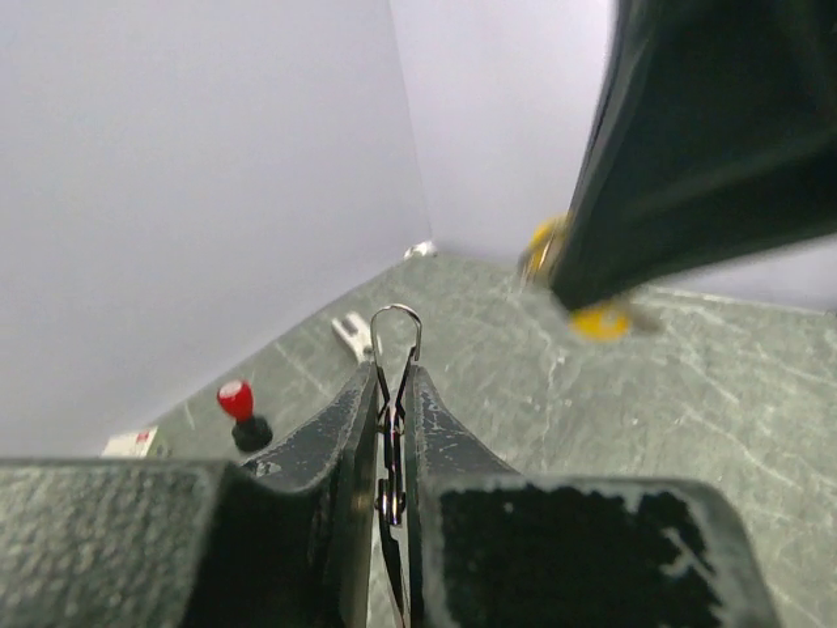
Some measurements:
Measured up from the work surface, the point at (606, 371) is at 0 millimeters.
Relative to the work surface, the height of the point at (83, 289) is 178 millimeters.
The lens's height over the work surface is 359 millimeters.
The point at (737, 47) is 344 millimeters above the work surface.
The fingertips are 270 millimeters off the work surface.
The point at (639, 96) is 337 millimeters above the work surface.
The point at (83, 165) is 300 millimeters above the work surface.
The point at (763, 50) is 342 millimeters above the work surface.
